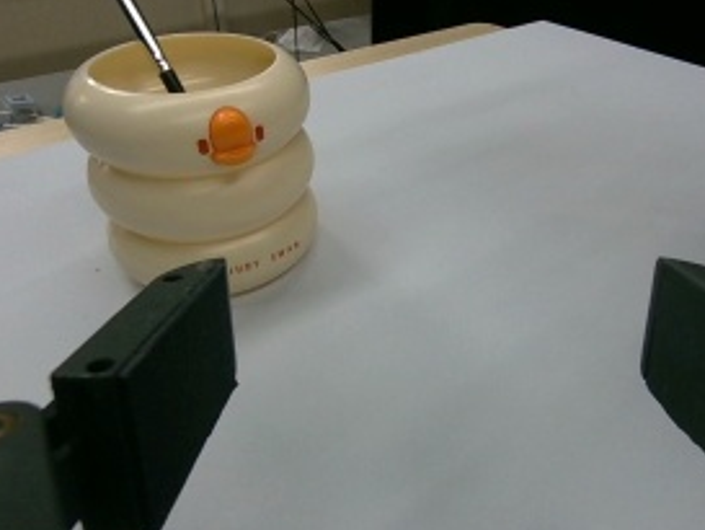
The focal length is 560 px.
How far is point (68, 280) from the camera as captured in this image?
0.925 ft

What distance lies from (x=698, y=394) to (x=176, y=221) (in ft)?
0.66

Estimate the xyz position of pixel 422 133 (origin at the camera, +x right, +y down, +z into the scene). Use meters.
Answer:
(0.056, -0.104, 0.438)

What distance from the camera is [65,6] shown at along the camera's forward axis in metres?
1.47

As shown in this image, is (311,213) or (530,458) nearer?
(530,458)

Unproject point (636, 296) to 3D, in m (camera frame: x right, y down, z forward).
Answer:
(0.149, 0.016, 0.283)

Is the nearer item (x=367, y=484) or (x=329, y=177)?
(x=367, y=484)

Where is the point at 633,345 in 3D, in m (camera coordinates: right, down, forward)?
(0.132, 0.038, 0.254)

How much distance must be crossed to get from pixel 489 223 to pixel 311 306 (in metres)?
0.13

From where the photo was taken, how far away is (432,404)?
22.5cm

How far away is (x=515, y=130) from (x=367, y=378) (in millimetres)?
297

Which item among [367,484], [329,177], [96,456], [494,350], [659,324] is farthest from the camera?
[329,177]

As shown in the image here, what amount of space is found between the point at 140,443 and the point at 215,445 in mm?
146

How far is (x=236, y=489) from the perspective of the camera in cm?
19.4

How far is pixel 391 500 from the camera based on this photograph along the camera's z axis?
0.19 metres

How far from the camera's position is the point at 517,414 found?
22.1 cm

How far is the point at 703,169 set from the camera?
40.5cm

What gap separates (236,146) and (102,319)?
10.5cm

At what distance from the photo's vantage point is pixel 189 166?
8.76 inches

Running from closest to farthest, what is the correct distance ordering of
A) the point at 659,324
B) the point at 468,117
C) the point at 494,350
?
1. the point at 659,324
2. the point at 494,350
3. the point at 468,117

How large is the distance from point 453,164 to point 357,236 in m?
0.12

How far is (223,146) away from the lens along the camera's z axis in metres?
0.22
